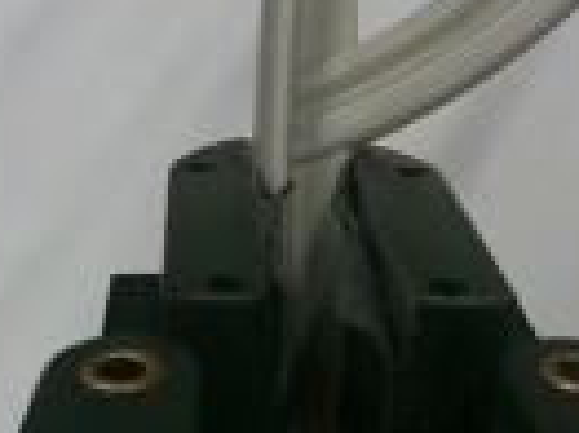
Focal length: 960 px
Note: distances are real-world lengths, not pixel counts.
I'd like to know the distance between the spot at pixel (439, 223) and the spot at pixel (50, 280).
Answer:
The distance is about 164 millimeters.
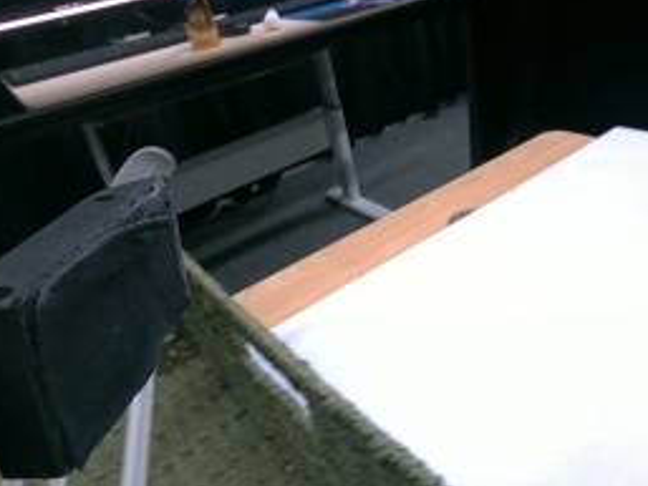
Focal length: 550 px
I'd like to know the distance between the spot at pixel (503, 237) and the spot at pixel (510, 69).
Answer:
The distance is about 1103 millimeters.
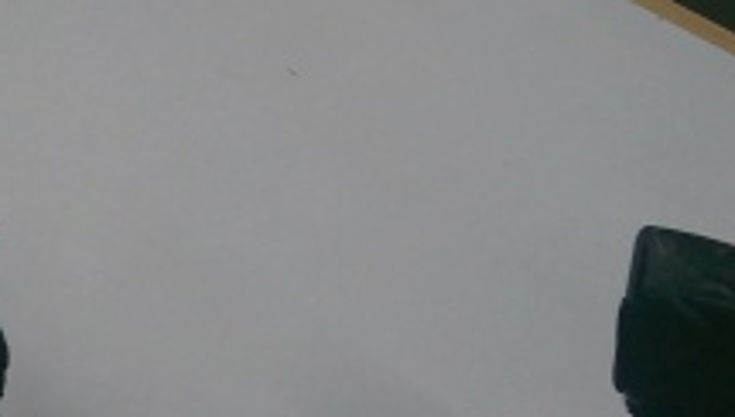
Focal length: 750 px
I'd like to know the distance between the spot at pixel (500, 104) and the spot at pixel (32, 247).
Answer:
The distance is about 188 millimeters.
